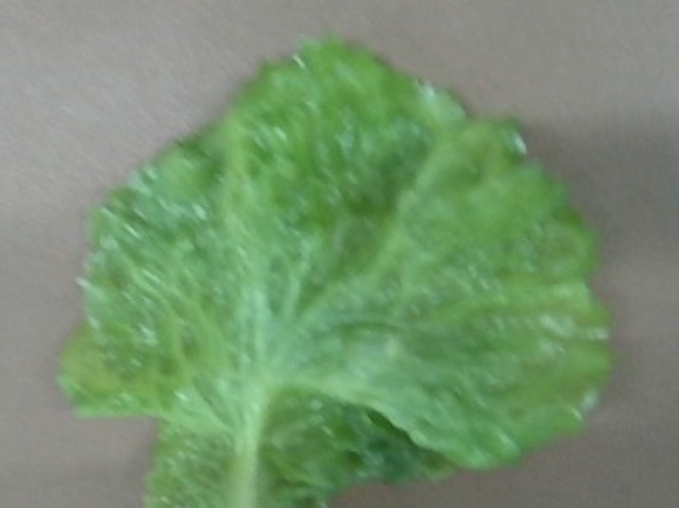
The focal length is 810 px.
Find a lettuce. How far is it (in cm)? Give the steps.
Position in the image: (337, 285)
Edge pixels: (111, 192), (428, 478)
Span in the image = sqrt((428 - 111)^2 + (478 - 192)^2) = 427 px
Real span ≈ 10.9 cm
Depth = focal length * real span / span in the image = 810 * 10.9 / 427 = 20.7 cm
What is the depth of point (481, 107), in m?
0.196
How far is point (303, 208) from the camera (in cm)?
19.5
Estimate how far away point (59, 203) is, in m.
0.217
